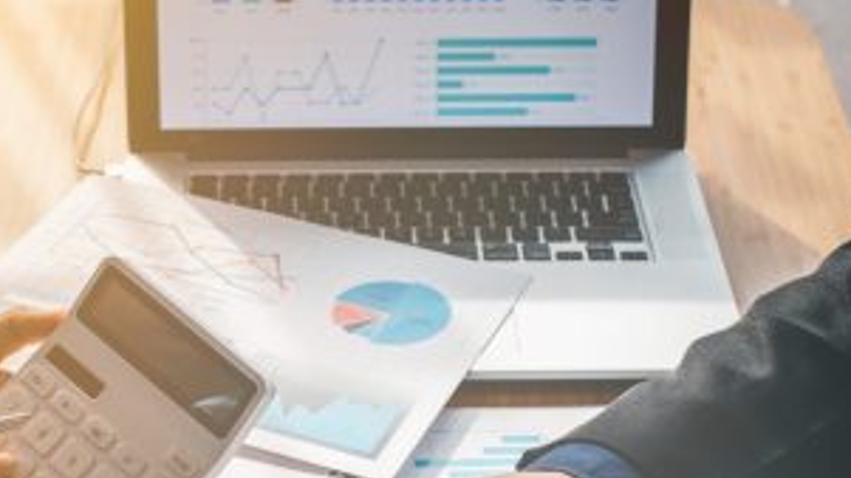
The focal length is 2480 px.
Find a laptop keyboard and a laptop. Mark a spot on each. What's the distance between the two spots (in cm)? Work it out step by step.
Laptop keyboard: at (456, 207), depth ≈ 131.1 cm
Laptop: at (436, 21), depth ≈ 132.7 cm
Offset in the image plane ≈ 10.3 cm
Depth offset = 132.7 - 131.1 = 1.6 cm
Distance = √(offset in the image plane² + depth offset²) = √(10.3² + 1.6²) = 10.4 cm
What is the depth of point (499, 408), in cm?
117.8
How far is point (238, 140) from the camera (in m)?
1.344
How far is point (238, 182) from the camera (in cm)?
133.3
